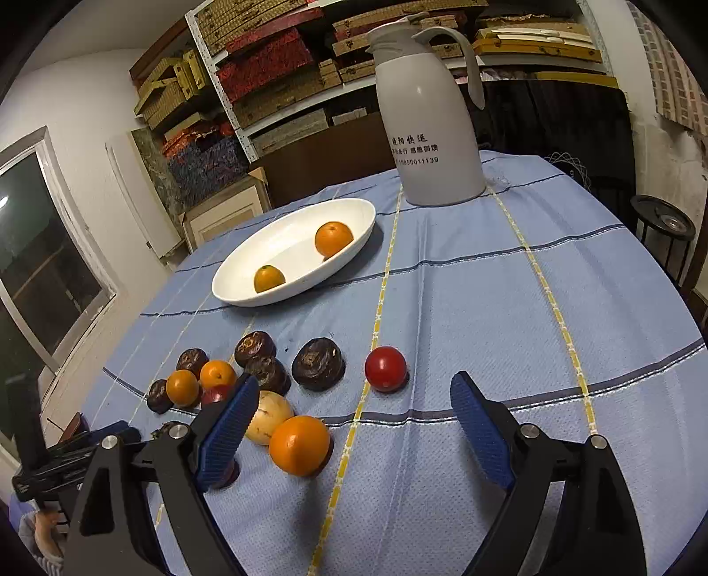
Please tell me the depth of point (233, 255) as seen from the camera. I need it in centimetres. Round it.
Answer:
42
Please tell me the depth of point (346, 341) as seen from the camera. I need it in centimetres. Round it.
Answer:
23
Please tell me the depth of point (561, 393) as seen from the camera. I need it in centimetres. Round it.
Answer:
13
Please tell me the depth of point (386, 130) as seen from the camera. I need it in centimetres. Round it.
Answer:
35
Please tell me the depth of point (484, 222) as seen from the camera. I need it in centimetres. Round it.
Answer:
30
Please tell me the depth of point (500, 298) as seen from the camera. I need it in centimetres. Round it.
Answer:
20
